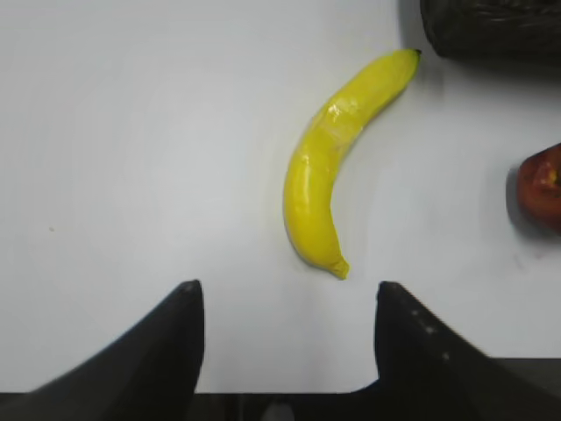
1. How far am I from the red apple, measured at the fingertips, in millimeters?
255 millimetres.
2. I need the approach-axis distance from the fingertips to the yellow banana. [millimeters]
183 millimetres.
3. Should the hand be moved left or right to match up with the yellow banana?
Right.
